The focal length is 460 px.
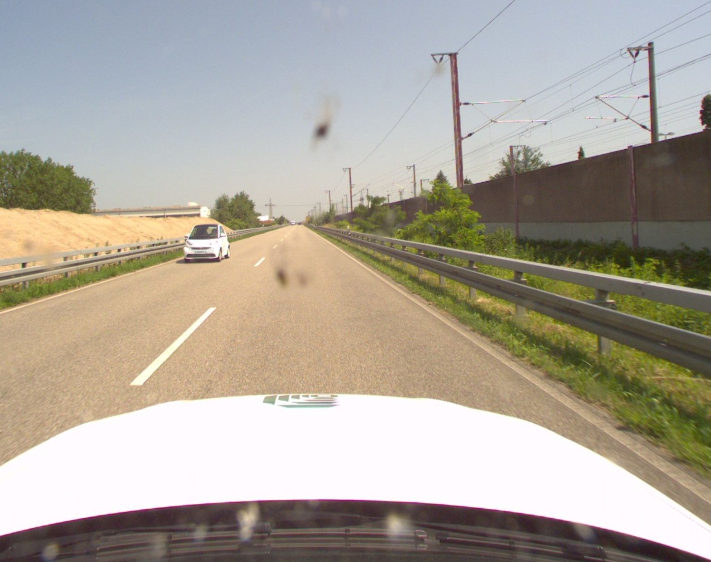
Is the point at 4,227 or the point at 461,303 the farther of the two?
the point at 4,227

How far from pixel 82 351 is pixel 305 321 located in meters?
3.12

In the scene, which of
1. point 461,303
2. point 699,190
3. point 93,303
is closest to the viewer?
point 461,303

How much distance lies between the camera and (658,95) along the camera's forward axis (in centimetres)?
3015

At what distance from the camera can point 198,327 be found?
6.69 m

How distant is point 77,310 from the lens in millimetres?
8000

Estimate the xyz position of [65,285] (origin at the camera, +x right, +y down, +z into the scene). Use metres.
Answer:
(-7.15, 0.14, 10.54)

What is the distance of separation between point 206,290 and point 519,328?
6666mm

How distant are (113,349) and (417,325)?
413 cm

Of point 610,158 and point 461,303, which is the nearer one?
point 461,303

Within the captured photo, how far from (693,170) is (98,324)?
47.0 feet

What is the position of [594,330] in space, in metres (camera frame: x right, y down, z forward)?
(2.42, 0.47, 5.29)

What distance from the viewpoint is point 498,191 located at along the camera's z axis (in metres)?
24.2

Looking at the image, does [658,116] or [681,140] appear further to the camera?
[658,116]

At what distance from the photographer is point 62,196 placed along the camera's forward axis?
38.5 metres

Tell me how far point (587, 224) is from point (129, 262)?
52.7 ft

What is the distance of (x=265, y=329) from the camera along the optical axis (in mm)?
6639

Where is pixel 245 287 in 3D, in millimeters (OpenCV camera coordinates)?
(-2655, 150, 10684)

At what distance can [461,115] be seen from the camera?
94.1ft

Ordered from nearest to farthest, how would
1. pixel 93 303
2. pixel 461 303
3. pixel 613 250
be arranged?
pixel 461 303 → pixel 93 303 → pixel 613 250

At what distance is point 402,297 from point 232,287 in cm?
399

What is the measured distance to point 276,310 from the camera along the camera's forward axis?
26.3 ft

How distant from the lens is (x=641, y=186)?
574 inches
